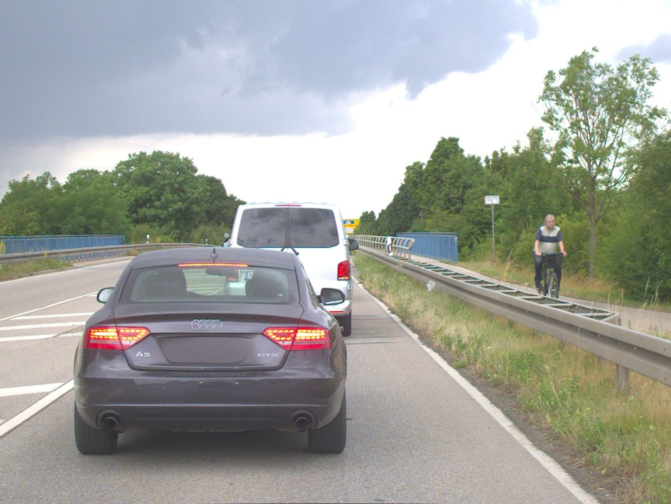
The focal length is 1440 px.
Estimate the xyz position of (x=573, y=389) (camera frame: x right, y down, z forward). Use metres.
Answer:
(1.91, 1.10, 11.60)

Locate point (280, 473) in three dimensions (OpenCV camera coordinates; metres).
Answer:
(-0.35, 1.40, 9.18)

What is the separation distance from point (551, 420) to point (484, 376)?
3.97m

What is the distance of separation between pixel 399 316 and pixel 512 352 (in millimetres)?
10585

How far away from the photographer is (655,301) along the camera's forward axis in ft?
101

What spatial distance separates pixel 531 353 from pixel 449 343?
367 centimetres

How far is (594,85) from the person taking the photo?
125 feet

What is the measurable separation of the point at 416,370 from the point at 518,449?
225 inches

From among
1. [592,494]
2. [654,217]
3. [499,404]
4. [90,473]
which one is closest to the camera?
[592,494]

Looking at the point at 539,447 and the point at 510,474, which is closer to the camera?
the point at 510,474

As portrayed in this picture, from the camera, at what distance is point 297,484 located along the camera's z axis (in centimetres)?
870

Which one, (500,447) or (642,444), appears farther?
(500,447)

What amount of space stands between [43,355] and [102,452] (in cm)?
843

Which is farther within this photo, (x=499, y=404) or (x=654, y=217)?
(x=654, y=217)

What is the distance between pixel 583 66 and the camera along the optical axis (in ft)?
130

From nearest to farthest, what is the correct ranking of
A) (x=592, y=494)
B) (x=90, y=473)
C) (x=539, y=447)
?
(x=592, y=494)
(x=90, y=473)
(x=539, y=447)

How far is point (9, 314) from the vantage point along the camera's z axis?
85.6ft

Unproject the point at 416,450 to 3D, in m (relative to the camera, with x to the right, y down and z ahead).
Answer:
(0.57, 1.39, 10.15)

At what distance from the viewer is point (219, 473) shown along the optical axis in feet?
29.8

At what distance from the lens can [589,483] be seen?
8779 millimetres

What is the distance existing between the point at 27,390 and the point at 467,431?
15.5 feet

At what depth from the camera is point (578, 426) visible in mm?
10111

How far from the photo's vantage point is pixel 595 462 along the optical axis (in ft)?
30.5
